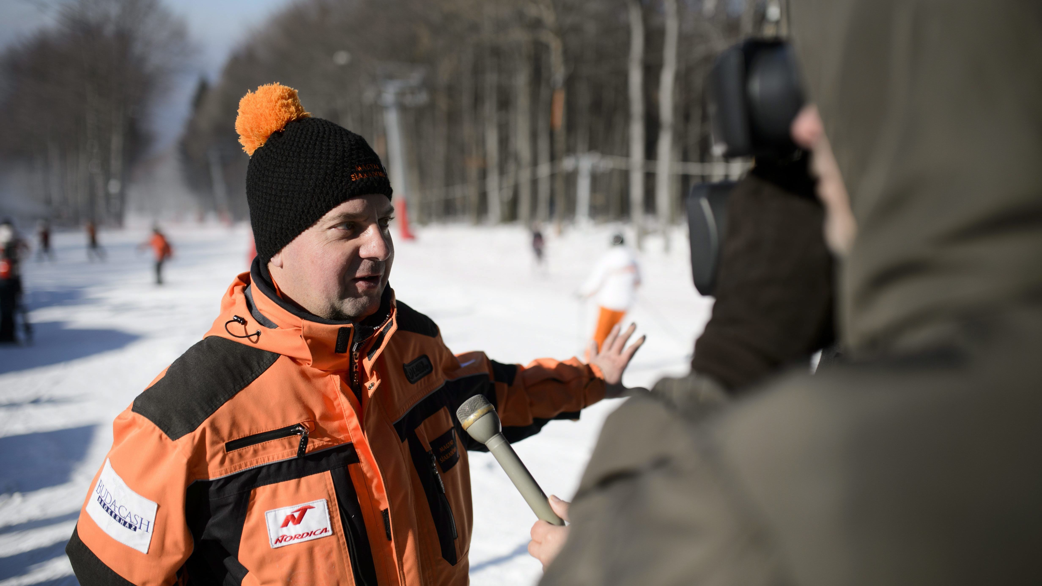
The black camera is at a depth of 0.783m.
